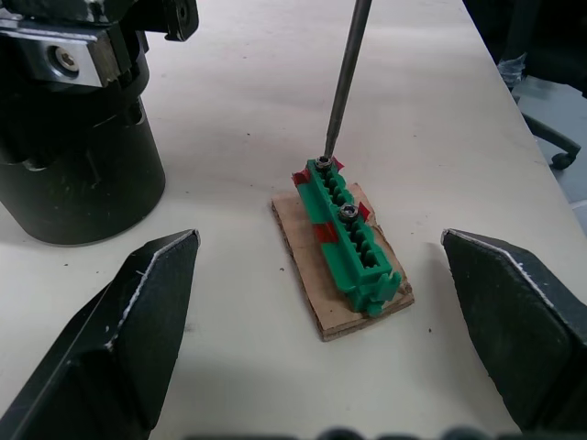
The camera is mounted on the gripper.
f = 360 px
From the lens, point (191, 385) is about 0.08 meters away.
The range from the camera to the green terminal block located at (348, 235) is 0.09 meters.
From the viewpoint of this photo, point (186, 353) is 0.09 meters away.
Point (273, 19) has a depth from the camera of 0.23 meters.
As the crow flies, point (186, 353) to the green terminal block located at (348, 235) is 0.05 meters.
The estimated depth of point (515, 296) from the camera is 0.07 meters.
